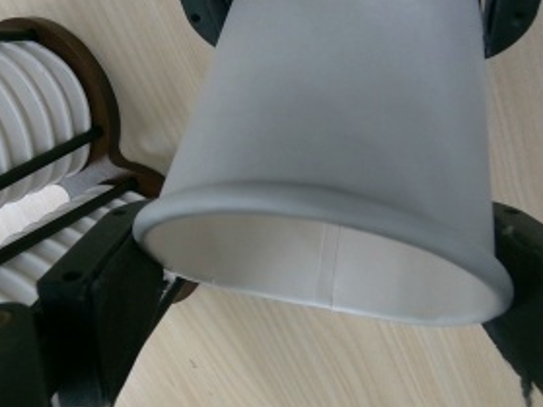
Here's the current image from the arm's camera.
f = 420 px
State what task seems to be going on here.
A gripper appears to be picking up or holding a white paper cup next to a rack of white dishes.

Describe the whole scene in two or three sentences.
A white paper cup with a rolled rim fills much of the view, with dark gripper parts on either side of it. To the left, a rack with brown ends and dark bars holds rows of white, plate-like discs. Everything is over a pale, wood-grained surface.

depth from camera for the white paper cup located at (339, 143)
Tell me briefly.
5.6 centimeters, roughly.

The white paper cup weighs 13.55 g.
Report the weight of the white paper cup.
The white paper cup weighs 13.55 g.

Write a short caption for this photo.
White paper cup between dark gripper fingers

